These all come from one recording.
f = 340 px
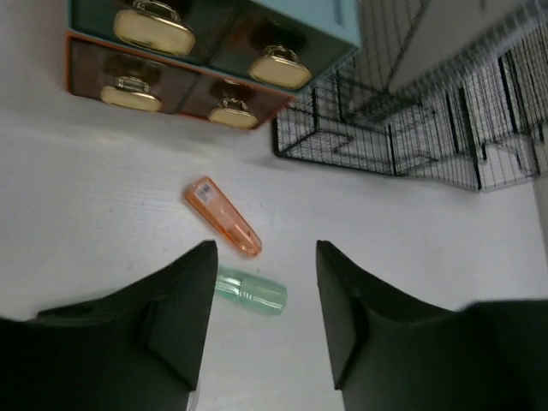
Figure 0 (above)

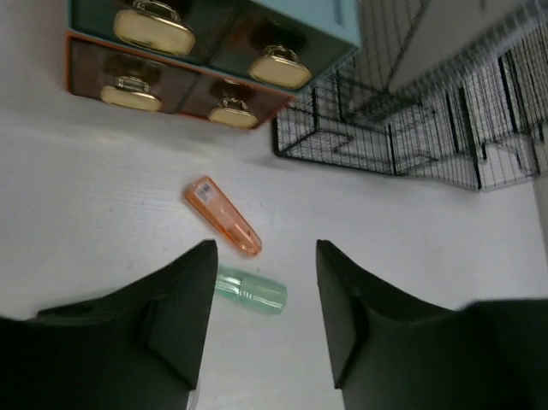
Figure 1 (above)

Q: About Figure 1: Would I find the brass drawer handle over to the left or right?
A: left
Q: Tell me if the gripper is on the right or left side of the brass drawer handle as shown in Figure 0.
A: right
